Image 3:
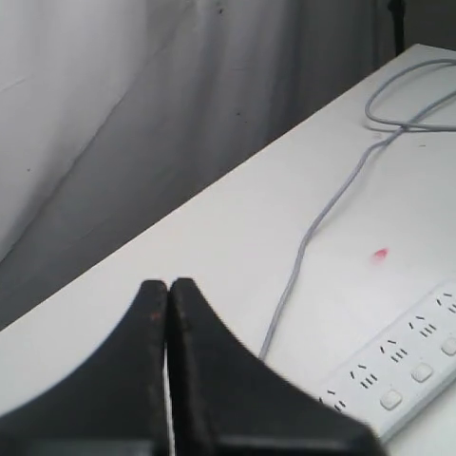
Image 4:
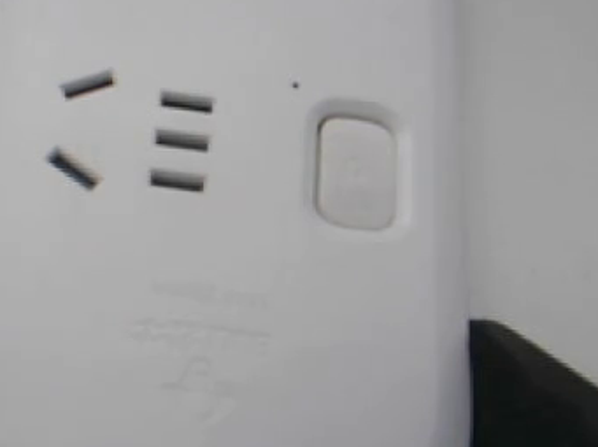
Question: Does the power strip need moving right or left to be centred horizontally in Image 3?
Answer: left

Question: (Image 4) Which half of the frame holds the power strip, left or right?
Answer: left

